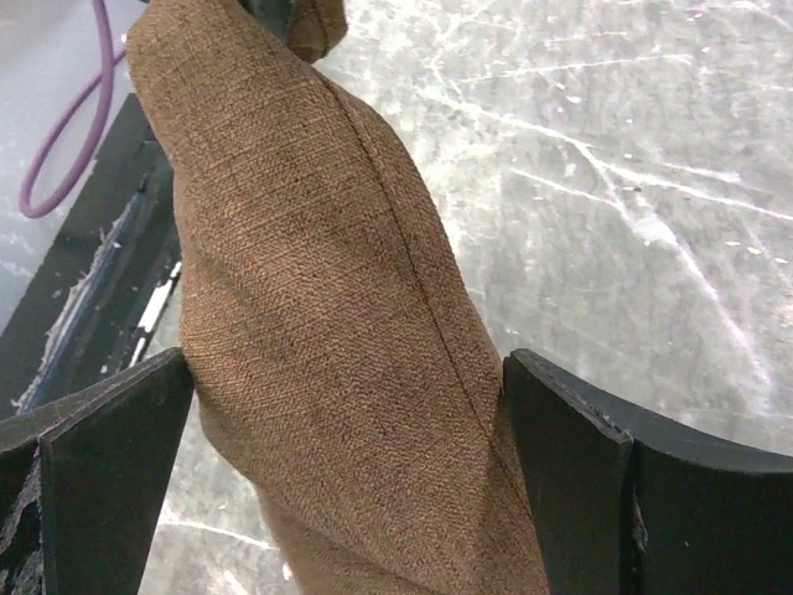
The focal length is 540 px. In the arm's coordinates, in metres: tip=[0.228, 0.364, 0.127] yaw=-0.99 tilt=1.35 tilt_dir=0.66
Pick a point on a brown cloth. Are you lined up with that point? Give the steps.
Brown cloth: pixel (342, 356)
Going straight down, the gripper lands at: (348, 362)
Error right in the image: about 0.006 m
Error up in the image: about -0.006 m
Image right, in the arm's axes = (cos(yaw), sin(yaw)) = (cos(-0.99), sin(-0.99)) = (0.549, -0.836)
Image up, in the arm's axes = (-sin(yaw), cos(yaw)) = (0.836, 0.549)
Move = error right * image right + error up * image up = 0.006 * (0.549, -0.836) + (-0.006) * (0.836, 0.549) = (-0.002, -0.008) m
Target = tip + move = (0.228, 0.364) + (-0.002, -0.008) = (0.226, 0.356) m
Distance to move = sqrt((-0.002)^2 + (-0.008)^2) = 0.008 m
Lined up (within 0.02 m)? 0.008 < 0.02, so yes
